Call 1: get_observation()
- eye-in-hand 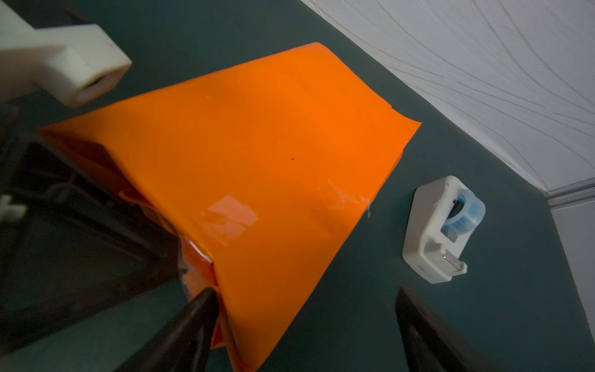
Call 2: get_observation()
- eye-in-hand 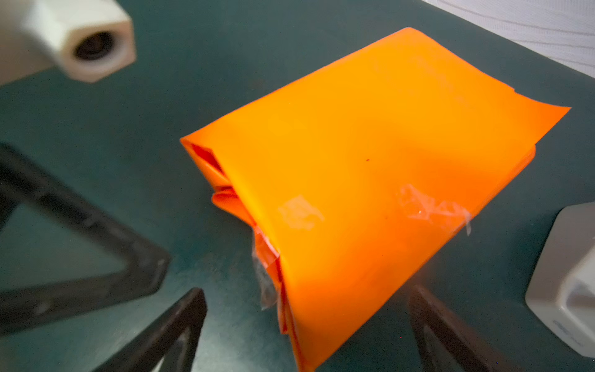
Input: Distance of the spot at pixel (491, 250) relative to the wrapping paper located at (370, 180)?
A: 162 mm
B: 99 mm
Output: A
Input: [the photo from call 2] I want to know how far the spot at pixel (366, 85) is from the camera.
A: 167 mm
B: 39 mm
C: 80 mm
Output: A
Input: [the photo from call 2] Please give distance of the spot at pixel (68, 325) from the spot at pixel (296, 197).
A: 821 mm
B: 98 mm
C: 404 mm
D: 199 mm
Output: D
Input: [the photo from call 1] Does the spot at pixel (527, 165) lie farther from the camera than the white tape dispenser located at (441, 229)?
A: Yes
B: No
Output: A
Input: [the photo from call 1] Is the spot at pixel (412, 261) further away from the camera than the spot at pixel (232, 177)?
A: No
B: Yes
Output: B
